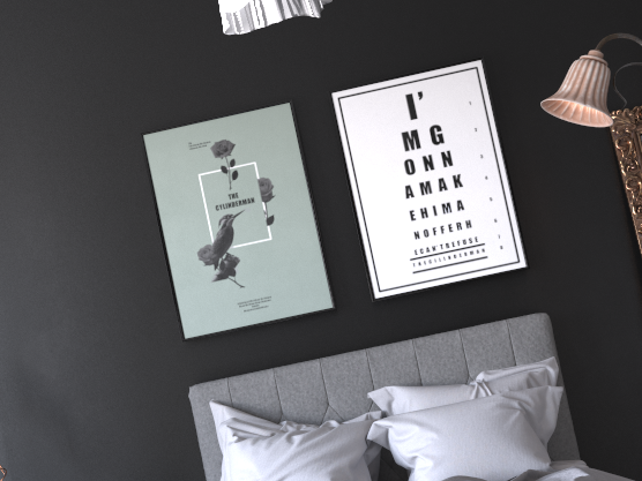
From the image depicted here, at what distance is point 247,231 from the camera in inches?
202

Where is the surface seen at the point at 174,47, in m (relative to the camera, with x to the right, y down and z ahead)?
(-0.74, -0.98, 5.28)

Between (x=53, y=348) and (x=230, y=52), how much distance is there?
1755 millimetres

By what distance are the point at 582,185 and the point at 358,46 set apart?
131 cm

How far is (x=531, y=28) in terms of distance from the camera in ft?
17.1

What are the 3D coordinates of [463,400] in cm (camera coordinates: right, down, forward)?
(66, 74, 467)

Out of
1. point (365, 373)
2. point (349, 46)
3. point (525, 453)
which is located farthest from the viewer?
point (349, 46)

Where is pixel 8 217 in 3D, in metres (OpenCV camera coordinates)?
(-1.60, -0.12, 5.24)

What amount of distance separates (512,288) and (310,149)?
4.03 feet

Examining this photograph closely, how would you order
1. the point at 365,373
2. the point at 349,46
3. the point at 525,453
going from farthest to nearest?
the point at 349,46 → the point at 365,373 → the point at 525,453

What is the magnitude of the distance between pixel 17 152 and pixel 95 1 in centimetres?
87

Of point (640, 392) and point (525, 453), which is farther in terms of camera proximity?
point (640, 392)

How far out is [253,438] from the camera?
15.0 feet

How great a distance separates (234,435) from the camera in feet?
15.3

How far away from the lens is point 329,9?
17.2 ft

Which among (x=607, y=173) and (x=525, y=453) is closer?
(x=525, y=453)

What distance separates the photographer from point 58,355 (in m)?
5.16

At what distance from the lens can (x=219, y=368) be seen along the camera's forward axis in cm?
512

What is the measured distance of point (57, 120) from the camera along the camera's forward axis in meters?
5.27

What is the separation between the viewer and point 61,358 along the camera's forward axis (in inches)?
203

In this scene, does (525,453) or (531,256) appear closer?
(525,453)

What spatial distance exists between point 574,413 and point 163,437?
205cm

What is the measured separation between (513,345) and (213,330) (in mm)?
1473
